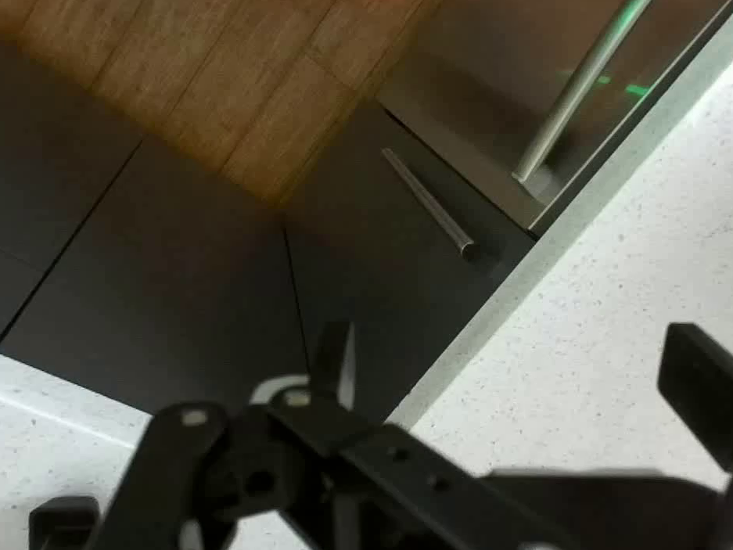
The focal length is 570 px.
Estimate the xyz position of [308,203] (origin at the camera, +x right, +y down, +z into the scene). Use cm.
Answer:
(-10.5, -13.2, 105.7)

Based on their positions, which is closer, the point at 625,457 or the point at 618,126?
the point at 618,126

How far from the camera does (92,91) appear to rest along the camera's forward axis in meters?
1.107

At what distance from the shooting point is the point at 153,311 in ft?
1.876

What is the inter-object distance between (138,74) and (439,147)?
70.8 cm

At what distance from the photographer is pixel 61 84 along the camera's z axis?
97.3 centimetres

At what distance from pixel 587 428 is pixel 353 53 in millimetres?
920

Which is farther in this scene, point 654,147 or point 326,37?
point 326,37

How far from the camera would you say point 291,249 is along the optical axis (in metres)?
0.981

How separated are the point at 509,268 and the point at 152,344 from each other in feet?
1.049

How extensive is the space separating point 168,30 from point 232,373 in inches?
31.26

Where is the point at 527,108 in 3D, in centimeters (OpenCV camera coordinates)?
(15.4, -16.0, 54.3)

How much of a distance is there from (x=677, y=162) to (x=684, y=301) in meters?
0.111

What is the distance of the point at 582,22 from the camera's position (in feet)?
1.779

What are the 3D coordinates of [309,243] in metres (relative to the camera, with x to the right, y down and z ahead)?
(-0.089, -0.049, 0.909)

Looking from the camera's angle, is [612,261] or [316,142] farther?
[316,142]

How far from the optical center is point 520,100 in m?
0.564

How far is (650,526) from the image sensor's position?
8.2 centimetres

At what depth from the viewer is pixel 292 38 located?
1.125 m

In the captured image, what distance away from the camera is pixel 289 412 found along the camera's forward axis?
0.364 ft

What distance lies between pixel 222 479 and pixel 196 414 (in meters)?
0.013

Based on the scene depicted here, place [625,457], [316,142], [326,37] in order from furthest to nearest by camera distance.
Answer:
1. [316,142]
2. [326,37]
3. [625,457]

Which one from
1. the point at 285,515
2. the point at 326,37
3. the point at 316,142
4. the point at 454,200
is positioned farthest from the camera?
the point at 316,142
